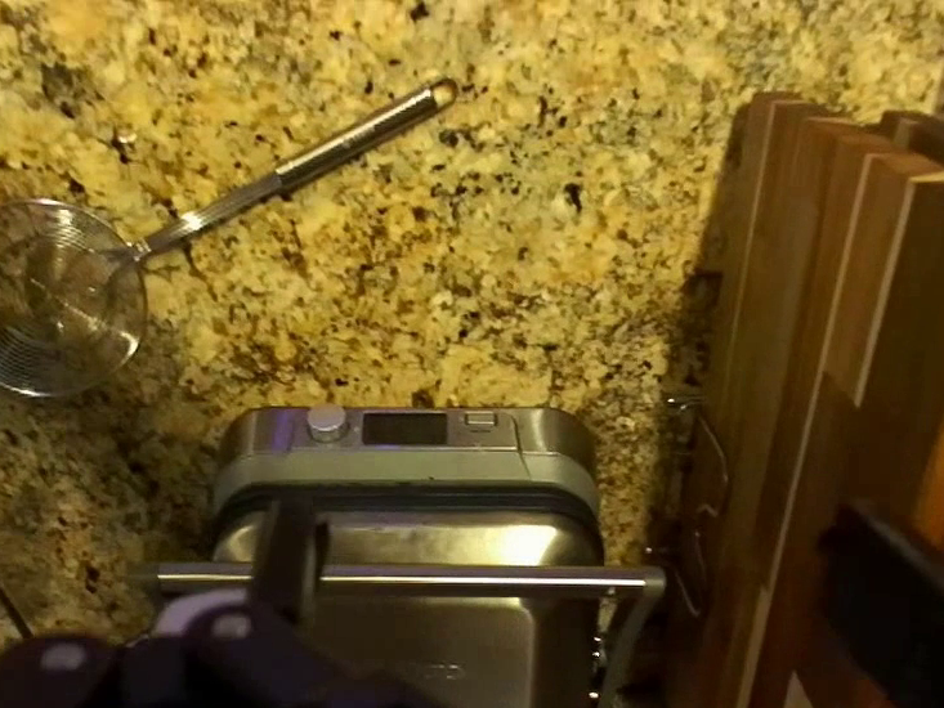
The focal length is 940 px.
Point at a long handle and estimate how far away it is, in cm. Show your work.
Position in the image: (426, 101)
Edge pixels: (138, 256), (456, 86)
Apparent size = sqrt((456 - 138)^2 + (256 - 86)^2) = 361 px
Actual size: about 26.0 cm
Distance from the camera = focal length * actual size / apparent size = 940 * 26.0 / 361 = 67.7 cm
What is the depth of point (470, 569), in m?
0.608
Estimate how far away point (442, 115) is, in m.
0.648
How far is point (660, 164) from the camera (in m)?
0.660
